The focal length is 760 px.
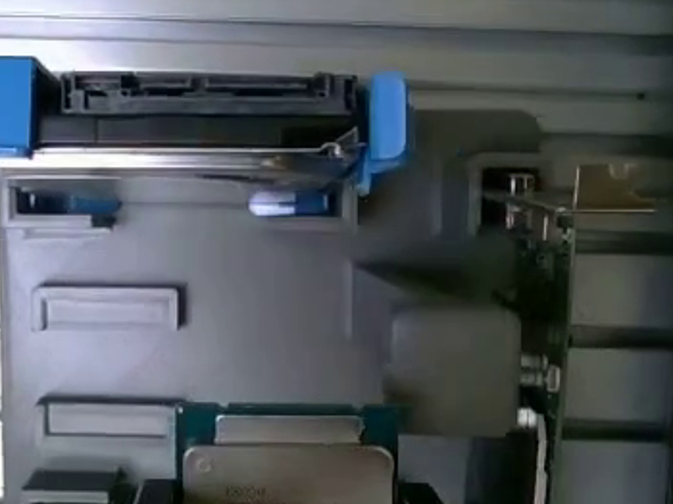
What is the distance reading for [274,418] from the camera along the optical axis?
144 mm

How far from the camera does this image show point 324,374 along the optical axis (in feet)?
1.00

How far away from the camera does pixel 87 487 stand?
0.916 ft

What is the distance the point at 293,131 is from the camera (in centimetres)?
15.4

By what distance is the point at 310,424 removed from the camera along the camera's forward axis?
14.5 centimetres

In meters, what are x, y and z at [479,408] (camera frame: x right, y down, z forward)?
(0.031, 0.035, 0.173)

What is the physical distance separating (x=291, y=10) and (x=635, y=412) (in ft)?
0.71

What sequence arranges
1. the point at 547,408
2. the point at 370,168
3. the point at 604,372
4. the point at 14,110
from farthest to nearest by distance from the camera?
the point at 604,372 > the point at 547,408 > the point at 370,168 > the point at 14,110

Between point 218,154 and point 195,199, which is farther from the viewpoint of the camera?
point 195,199

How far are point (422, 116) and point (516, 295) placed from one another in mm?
82

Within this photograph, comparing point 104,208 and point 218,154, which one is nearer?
point 218,154

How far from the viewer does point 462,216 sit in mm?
283

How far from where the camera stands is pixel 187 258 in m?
0.30

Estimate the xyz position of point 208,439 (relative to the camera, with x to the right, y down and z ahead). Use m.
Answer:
(-0.025, 0.036, 0.144)

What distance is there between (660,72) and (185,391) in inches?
9.00

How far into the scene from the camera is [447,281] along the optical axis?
309 mm

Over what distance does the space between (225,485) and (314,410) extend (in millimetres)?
23

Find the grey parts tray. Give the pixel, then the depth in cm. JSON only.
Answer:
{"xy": [193, 293], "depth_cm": 29.9}
